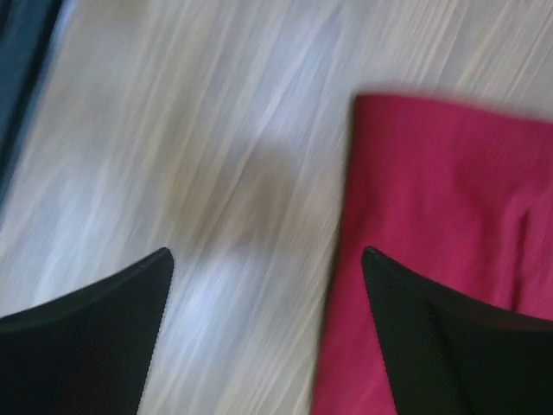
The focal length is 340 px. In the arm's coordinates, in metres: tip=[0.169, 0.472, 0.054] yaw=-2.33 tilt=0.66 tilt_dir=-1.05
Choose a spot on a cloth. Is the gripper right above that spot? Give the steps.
Cloth: pixel (450, 185)
Going straight down, the gripper lands at: (252, 229)
Offset right in the image ≈ 0.115 m
Offset up in the image ≈ 0.020 m
Image right, in the arm's axes = (cos(yaw), sin(yaw)) = (cos(-2.33), sin(-2.33)) = (-0.688, -0.725)
Image up, in the arm's axes = (-sin(yaw), cos(yaw)) = (0.725, -0.688)
Move = offset right × image right + offset up × image up = 0.115 × (-0.688, -0.725) + 0.020 × (0.725, -0.688) = (-0.065, -0.097) m
Target = tip + move = (0.169, 0.472) + (-0.065, -0.097) = (0.104, 0.375) m
Length of the move = √((-0.065)² + (-0.097)²) = 0.117 m
Lined up (within 0.02 m)? 0.117 ≥ 0.02, so no
